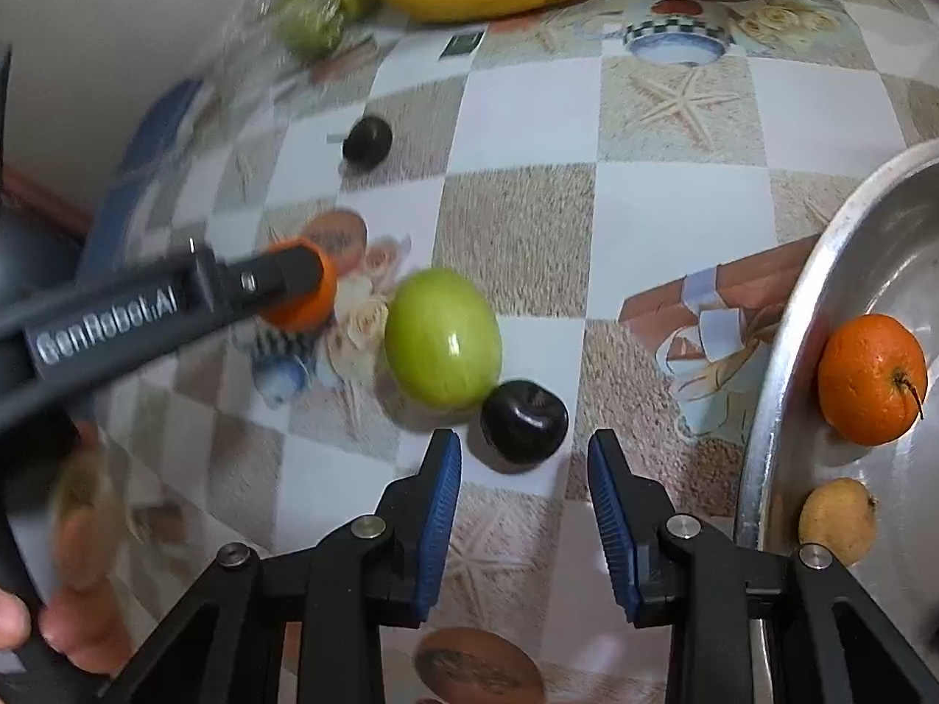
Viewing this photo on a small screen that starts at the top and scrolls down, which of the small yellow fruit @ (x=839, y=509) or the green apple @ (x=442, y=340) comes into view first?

the green apple

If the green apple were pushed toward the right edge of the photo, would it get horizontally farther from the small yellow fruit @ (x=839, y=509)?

no

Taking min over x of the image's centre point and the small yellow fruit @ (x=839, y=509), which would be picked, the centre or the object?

the centre

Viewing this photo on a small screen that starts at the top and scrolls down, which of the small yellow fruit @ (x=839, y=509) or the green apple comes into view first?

the green apple

